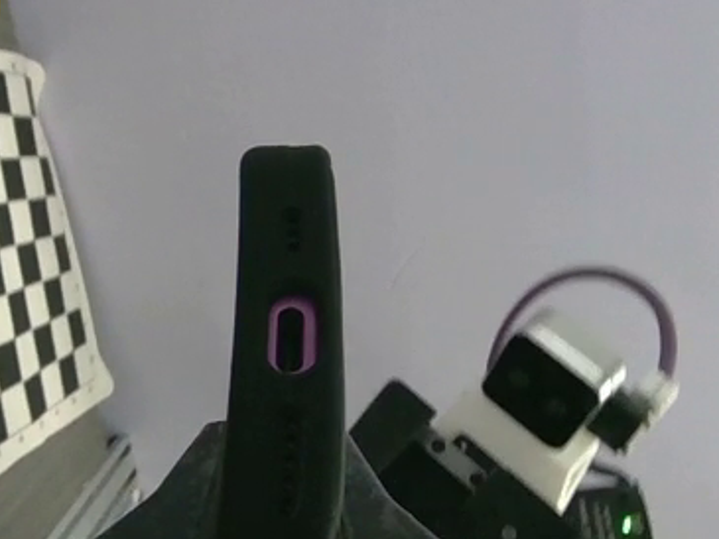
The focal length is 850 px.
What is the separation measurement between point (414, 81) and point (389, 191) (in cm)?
10.3

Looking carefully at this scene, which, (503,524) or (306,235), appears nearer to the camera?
(306,235)

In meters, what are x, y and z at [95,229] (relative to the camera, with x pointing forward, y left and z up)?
(0.847, 0.269, 0.041)

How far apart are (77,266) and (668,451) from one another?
0.618m

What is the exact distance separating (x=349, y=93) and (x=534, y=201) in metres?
0.200

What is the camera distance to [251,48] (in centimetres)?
79.7

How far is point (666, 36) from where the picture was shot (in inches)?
30.58

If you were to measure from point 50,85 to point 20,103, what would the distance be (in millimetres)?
69

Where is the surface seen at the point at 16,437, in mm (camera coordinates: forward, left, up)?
(666, 281, -137)

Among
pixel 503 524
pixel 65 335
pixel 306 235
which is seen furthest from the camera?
pixel 65 335

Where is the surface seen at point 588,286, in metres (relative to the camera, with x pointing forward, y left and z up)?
(0.832, -0.215, -0.017)

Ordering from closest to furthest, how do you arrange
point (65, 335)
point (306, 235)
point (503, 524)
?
point (306, 235) < point (503, 524) < point (65, 335)

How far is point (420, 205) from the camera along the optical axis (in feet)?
2.701

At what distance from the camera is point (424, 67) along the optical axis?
31.26 inches

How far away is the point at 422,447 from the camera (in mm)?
337

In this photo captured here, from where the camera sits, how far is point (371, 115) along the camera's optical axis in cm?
80.6

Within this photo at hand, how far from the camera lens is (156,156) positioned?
32.55 inches

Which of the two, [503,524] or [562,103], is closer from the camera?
[503,524]

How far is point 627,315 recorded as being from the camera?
0.837 metres

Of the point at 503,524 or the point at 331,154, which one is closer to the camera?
the point at 503,524

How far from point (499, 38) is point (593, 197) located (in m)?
0.169

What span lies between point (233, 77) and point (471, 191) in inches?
9.77

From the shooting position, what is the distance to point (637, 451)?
868 millimetres
